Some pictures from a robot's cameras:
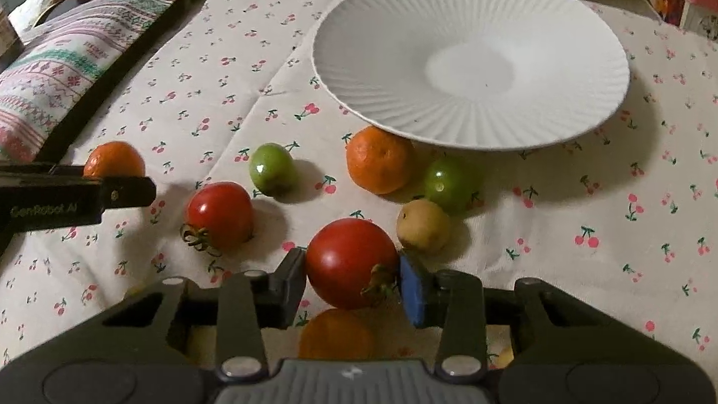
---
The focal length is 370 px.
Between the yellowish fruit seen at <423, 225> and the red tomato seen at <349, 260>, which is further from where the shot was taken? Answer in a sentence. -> Between the red tomato seen at <349, 260> and the yellowish fruit seen at <423, 225>, the one lying at greater depth is the yellowish fruit.
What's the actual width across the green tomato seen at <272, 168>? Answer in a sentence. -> The green tomato seen at <272, 168> has a width of 27 mm.
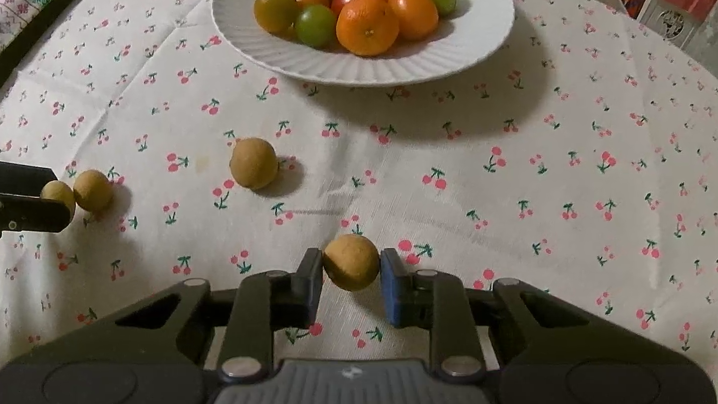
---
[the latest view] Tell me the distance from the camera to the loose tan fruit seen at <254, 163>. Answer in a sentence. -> Measured from the camera, the loose tan fruit seen at <254, 163> is 188 mm away.
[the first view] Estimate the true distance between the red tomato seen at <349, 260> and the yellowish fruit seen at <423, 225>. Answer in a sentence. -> Going straight from the red tomato seen at <349, 260> to the yellowish fruit seen at <423, 225> covers 52 mm.
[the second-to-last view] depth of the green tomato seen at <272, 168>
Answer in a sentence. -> The green tomato seen at <272, 168> lies at roughly 205 mm from the camera.
